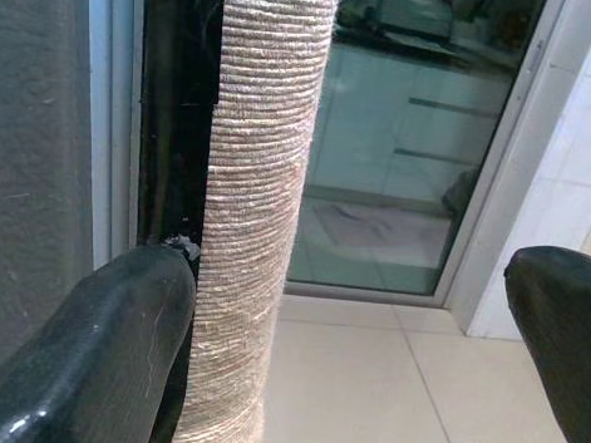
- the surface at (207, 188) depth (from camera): 88mm
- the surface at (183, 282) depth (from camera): 82mm
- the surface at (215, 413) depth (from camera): 116mm
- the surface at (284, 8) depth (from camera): 81mm
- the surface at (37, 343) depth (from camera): 62mm
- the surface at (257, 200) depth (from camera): 95mm
